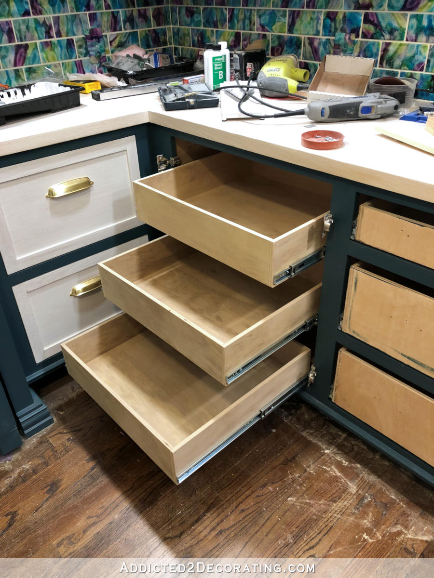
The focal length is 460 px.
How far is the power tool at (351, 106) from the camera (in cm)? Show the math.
Opposite edges: (305, 114), (399, 103)
Real size across the view ~ 24.0 cm
Size in pixels = sqrt((399 - 305)**2 + (114 - 103)**2) = 95 px
Depth = focal length * real size / size in pixels = 460 * 24.0 / 95 = 116.2 cm
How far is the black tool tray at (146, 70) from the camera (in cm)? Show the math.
Opposite edges: (103, 67), (193, 67)
Real size across the view ~ 33.8 cm
Size in pixels = 193 - 103 = 90 px
Depth = focal length * real size / size in pixels = 460 * 33.8 / 90 = 172.8 cm
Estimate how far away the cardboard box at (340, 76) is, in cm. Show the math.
Opposite edges: (312, 79), (370, 79)
Real size across the view ~ 16.9 cm
Size in pixels = 370 - 312 = 58 px
Depth = focal length * real size / size in pixels = 460 * 16.9 / 58 = 134.0 cm
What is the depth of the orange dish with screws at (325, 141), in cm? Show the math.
Opposite edges: (301, 140), (343, 140)
Real size across the view ~ 9.4 cm
Size in pixels = 343 - 301 = 42 px
Depth = focal length * real size / size in pixels = 460 * 9.4 / 42 = 103.0 cm
